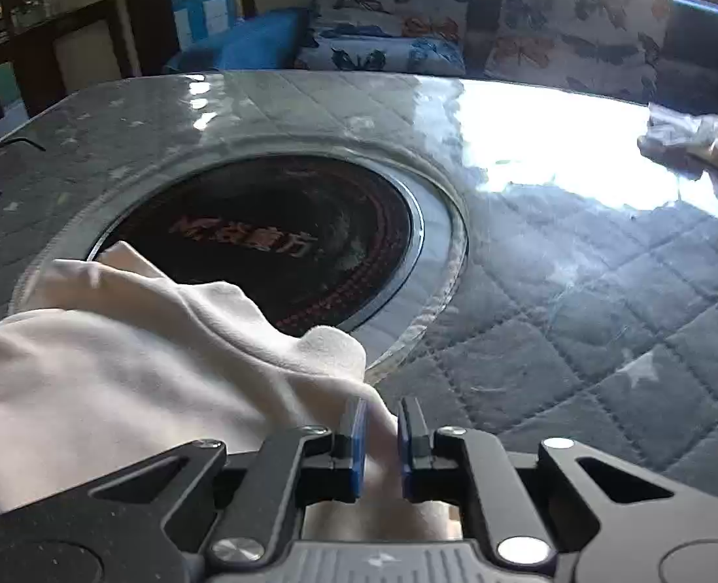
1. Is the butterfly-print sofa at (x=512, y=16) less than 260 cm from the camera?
yes
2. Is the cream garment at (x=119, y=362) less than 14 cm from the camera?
no
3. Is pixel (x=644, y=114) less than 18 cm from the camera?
no
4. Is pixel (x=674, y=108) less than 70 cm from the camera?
no
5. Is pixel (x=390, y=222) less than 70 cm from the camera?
yes
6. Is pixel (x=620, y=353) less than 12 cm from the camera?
no
